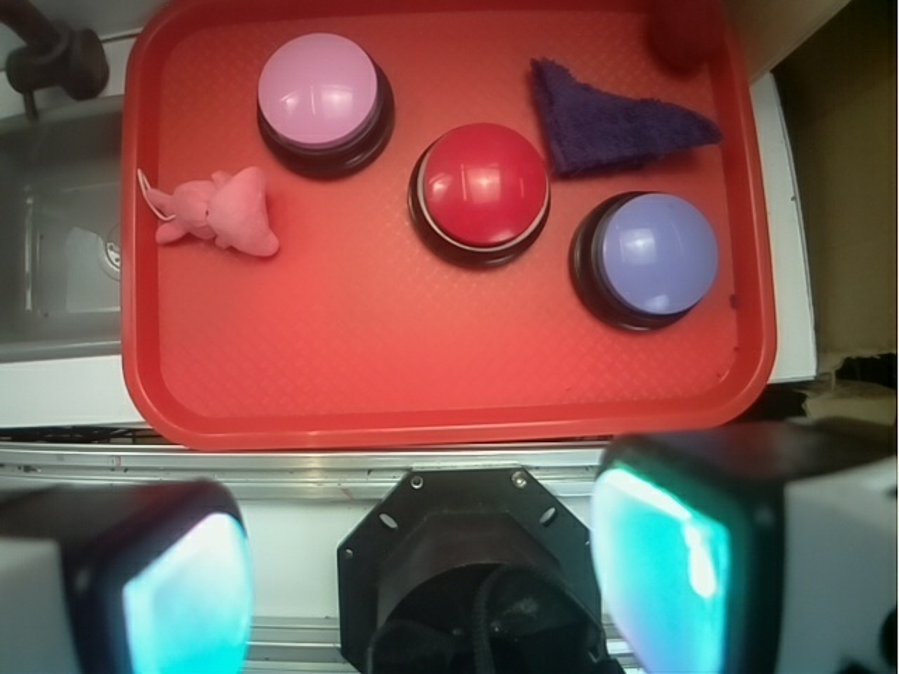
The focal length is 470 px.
**Question:** For my lab report, what is the width of the purple button located at 319,80 in centimetres? A rough figure will do.
**Answer:** 7 cm

**Question:** distance camera the purple button located at 319,80
Answer in centimetres. A rough figure will do.
**Answer:** 26 cm

